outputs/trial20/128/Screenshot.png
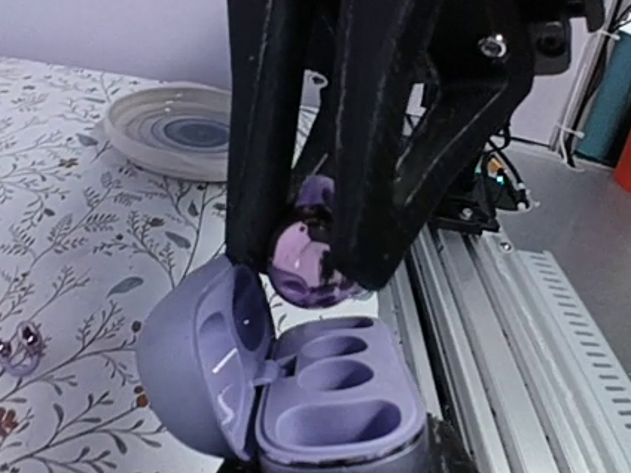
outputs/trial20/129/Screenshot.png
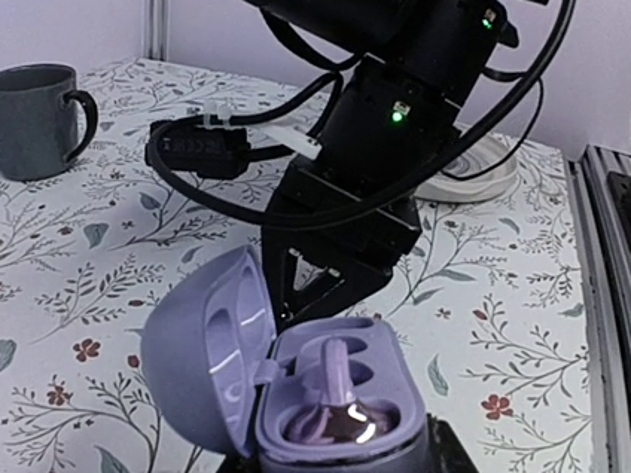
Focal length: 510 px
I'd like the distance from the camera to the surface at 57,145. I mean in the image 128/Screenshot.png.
approximately 416 millimeters
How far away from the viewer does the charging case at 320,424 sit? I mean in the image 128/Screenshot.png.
approximately 75 millimeters
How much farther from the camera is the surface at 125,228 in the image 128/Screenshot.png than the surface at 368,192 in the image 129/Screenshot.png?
111 millimeters
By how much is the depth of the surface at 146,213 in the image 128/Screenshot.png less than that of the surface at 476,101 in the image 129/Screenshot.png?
314 millimeters
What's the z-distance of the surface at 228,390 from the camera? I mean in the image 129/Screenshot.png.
approximately 72 millimeters
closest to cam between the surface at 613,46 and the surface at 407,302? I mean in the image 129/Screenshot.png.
the surface at 407,302
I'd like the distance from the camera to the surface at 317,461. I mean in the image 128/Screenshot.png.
approximately 65 millimeters
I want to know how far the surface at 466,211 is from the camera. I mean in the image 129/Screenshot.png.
approximately 443 millimeters
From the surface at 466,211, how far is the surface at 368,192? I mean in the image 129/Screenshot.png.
approximately 242 millimeters
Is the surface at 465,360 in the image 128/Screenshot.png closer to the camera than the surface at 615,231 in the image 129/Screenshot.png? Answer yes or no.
yes
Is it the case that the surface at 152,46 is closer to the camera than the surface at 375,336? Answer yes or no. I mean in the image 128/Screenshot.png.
no
